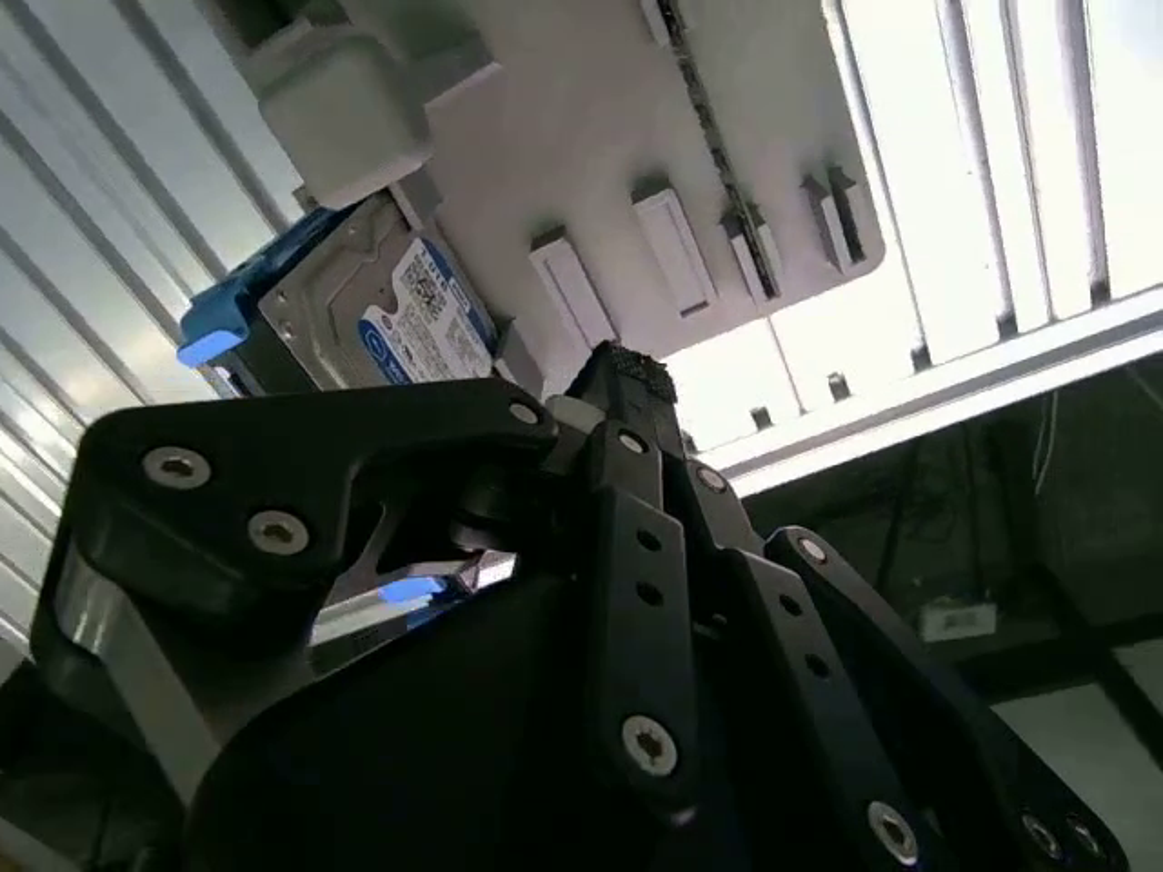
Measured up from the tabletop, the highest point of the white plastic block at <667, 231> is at 0.019 m.
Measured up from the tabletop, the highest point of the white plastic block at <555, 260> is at 0.018 m.
